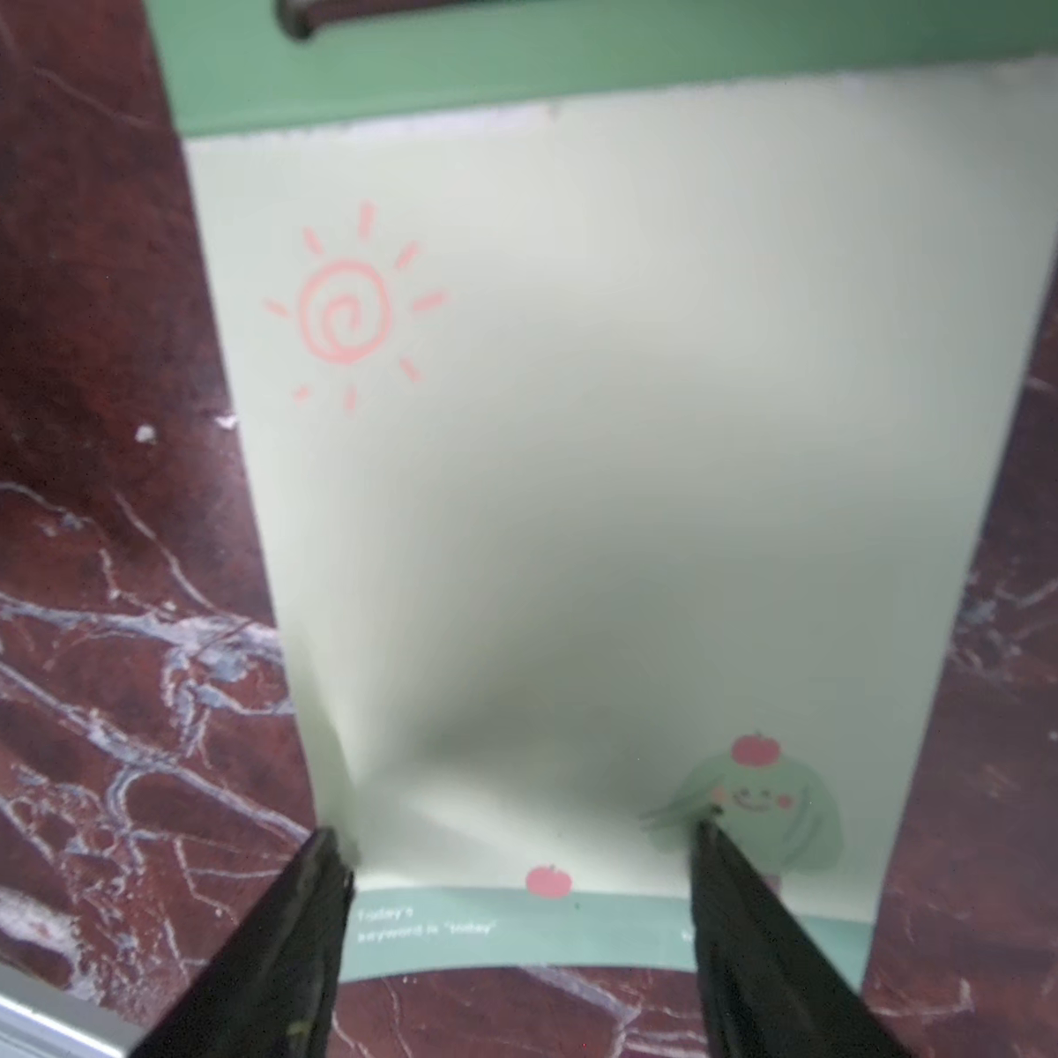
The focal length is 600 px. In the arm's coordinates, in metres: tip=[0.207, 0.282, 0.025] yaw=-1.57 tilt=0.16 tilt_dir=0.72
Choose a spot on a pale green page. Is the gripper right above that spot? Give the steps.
Pale green page: pixel (517, 402)
Going straight down, the gripper lands at: (517, 846)
Error right in the picture ≈ 0.000 m
Error up in the picture ≈ 0.068 m
Picture right, in the arm's axes = (cos(yaw), sin(yaw)) = (cos(-1.57), sin(-1.57)) = (0.001, -1.000)
Picture up, in the arm's axes = (-sin(yaw), cos(yaw)) = (1.000, 0.001)
Move = error right × picture right + error up × picture up = 0.000 × (0.001, -1.000) + 0.068 × (1.000, 0.001) = (0.068, 0.000) m
Target = tip + move = (0.207, 0.282) + (0.068, 0.000) = (0.275, 0.282) m
Length of the move = √(0.068² + 0.000²) = 0.068 m
Lined up (within 0.02 m)? 0.068 ≥ 0.02, so no
